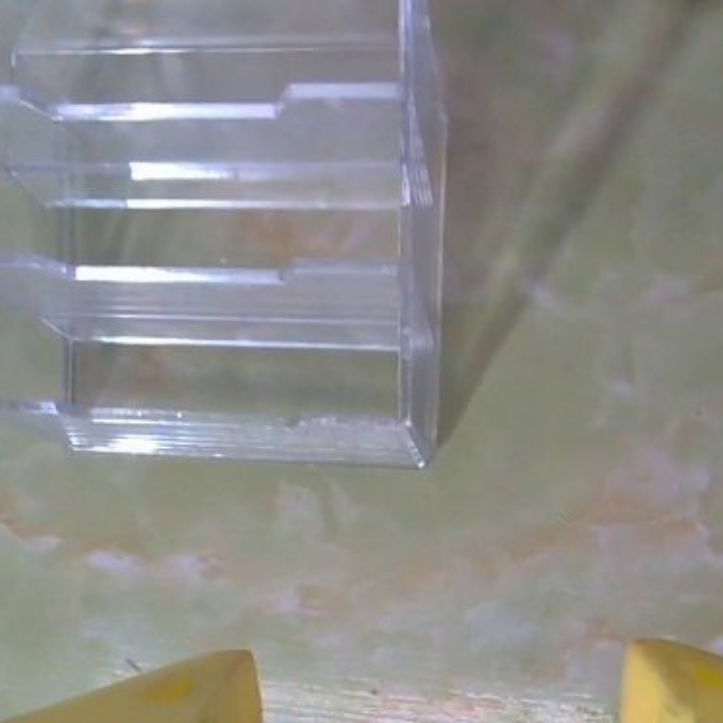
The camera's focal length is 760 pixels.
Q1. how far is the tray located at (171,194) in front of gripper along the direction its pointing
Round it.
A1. 14 cm

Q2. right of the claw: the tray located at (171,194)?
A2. no

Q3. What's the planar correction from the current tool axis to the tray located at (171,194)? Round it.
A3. 7 cm to the left and 3 cm up

